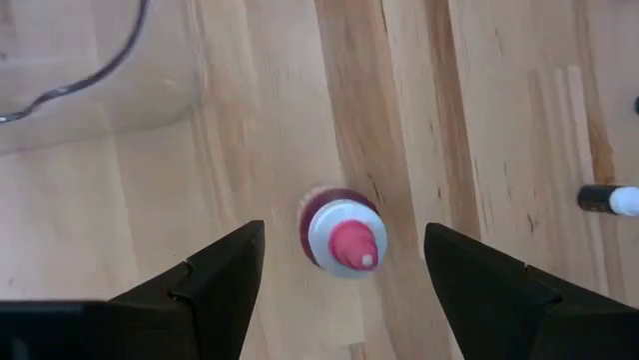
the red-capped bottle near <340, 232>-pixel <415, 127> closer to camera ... The red-capped bottle near <340, 232>
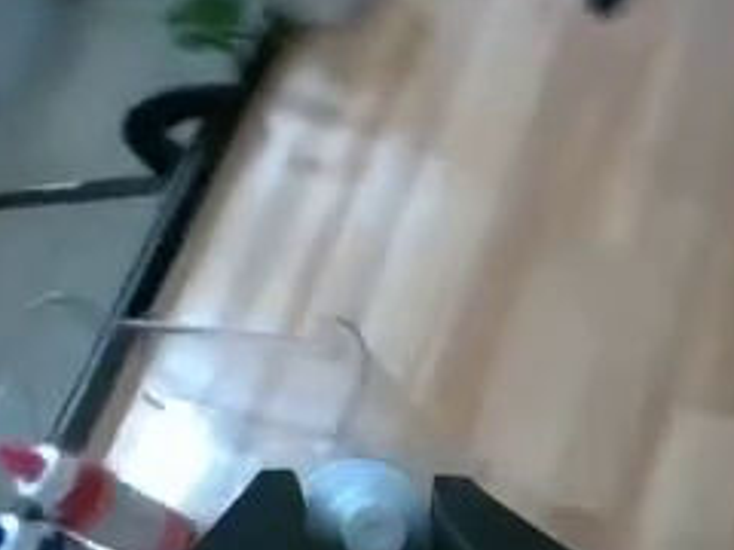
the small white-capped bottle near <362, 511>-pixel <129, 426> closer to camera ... The small white-capped bottle near <362, 511>
